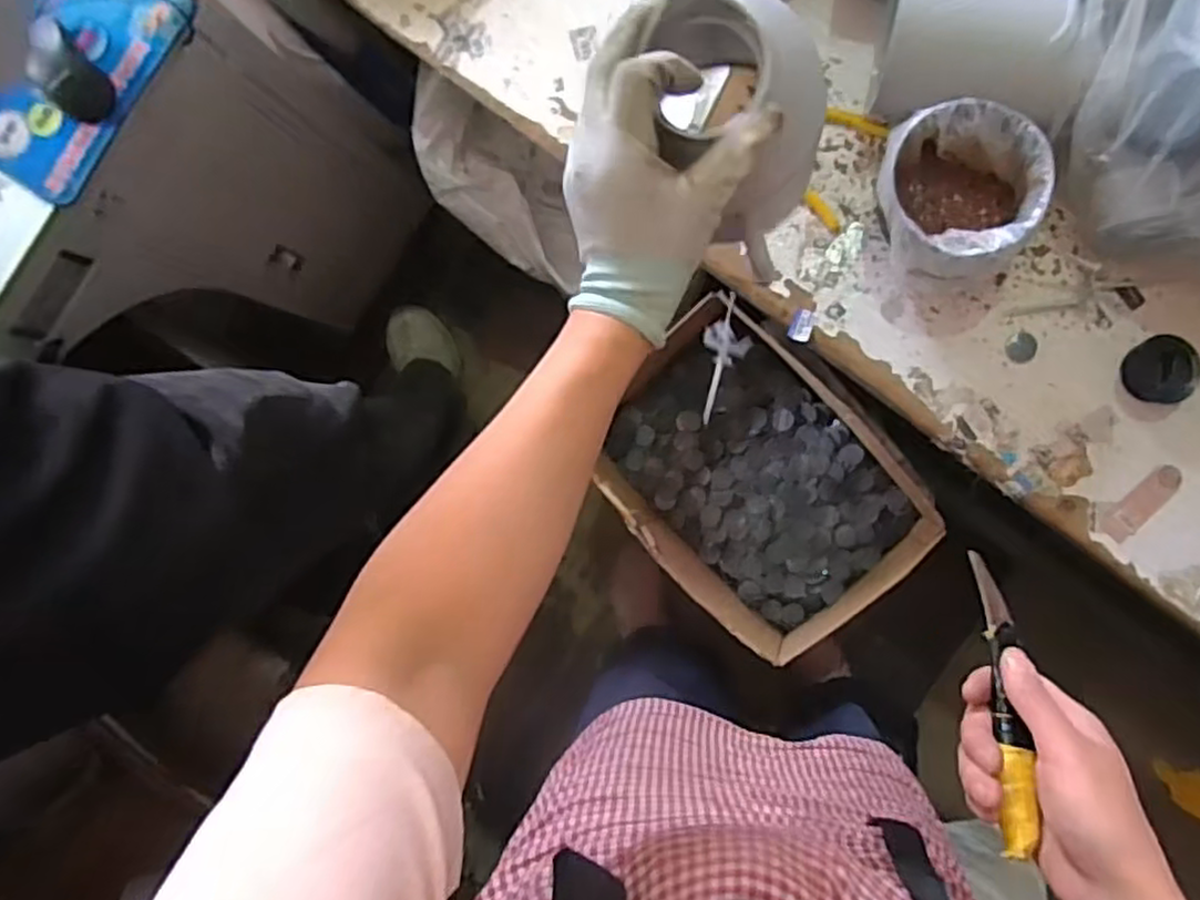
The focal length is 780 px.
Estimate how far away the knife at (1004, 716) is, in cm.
45.2
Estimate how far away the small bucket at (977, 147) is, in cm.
77.4
